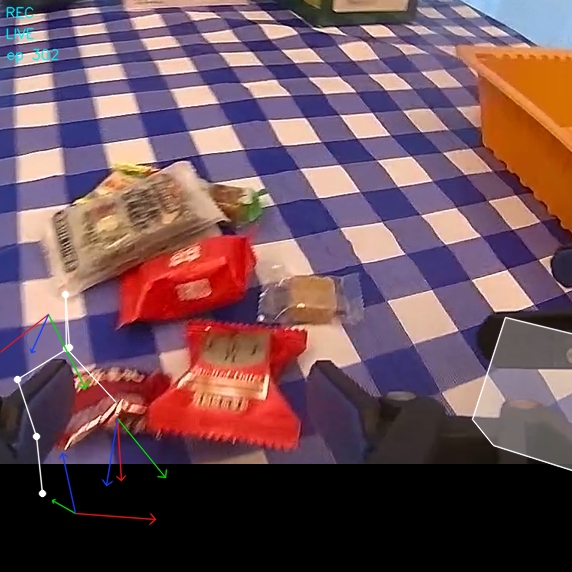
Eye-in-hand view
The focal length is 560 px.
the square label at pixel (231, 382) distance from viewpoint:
7.4 inches
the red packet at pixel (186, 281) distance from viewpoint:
9.2 inches
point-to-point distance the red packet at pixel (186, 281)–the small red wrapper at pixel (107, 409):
2.6 inches
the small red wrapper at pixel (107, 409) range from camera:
7.5 inches
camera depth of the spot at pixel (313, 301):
10.1 inches
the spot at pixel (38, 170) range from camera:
12.4 inches
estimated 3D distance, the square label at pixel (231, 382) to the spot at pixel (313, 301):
3.0 inches
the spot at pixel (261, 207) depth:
12.5 inches
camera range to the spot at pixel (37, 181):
12.1 inches
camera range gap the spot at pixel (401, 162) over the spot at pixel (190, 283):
5.5 inches
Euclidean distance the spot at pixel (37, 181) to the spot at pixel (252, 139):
5.6 inches
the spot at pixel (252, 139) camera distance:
14.4 inches
